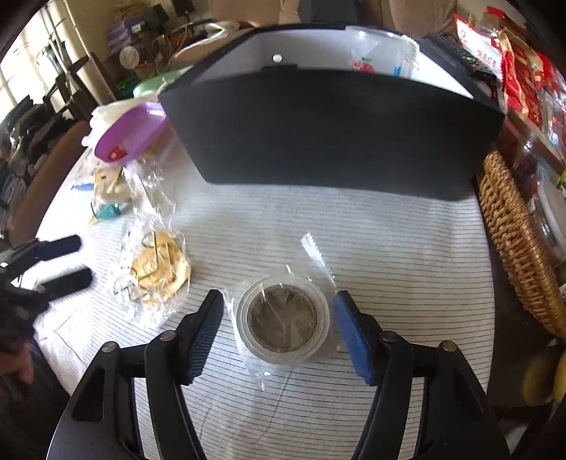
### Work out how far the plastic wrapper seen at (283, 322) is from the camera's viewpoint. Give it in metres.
roughly 0.129 metres

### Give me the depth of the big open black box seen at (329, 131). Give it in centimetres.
roughly 14.5 centimetres

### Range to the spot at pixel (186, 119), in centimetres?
roughly 15.1 centimetres

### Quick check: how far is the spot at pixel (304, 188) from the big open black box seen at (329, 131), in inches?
roughly 2.8 inches

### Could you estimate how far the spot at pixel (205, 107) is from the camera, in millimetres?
roughly 139 millimetres

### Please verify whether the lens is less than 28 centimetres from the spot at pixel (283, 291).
yes

